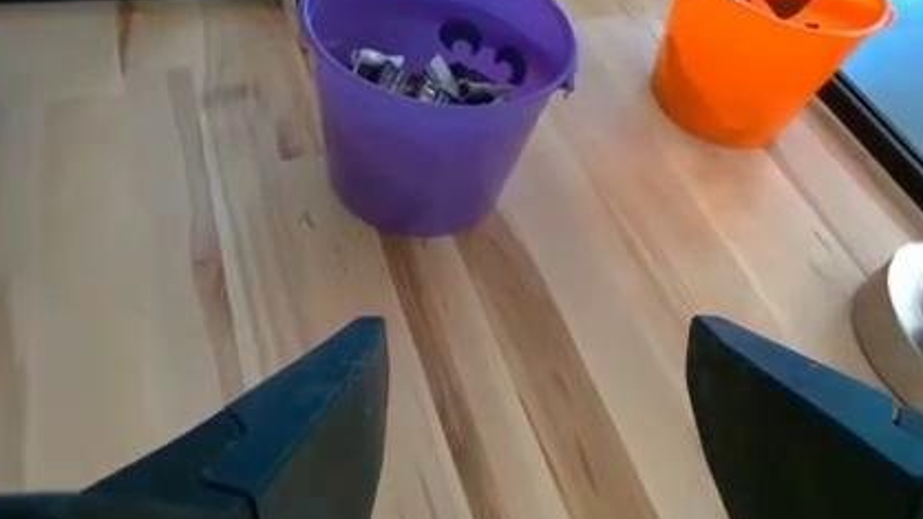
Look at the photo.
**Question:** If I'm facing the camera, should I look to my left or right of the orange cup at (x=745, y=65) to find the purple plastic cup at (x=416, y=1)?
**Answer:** right

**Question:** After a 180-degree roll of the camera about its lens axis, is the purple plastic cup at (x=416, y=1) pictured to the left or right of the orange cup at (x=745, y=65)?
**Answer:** right

